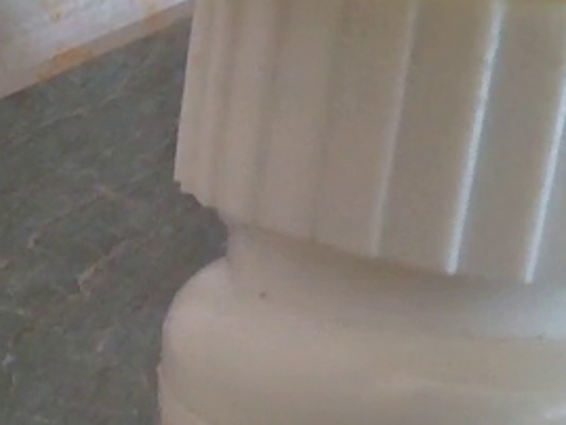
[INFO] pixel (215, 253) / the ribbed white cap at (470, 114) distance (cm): 37.1
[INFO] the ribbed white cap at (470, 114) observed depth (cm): 5.2
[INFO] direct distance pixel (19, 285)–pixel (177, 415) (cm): 36.0
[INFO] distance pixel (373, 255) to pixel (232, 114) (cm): 1.5
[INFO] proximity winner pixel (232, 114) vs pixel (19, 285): pixel (232, 114)
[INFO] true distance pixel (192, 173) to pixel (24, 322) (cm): 34.5
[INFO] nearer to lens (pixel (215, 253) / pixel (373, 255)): pixel (373, 255)
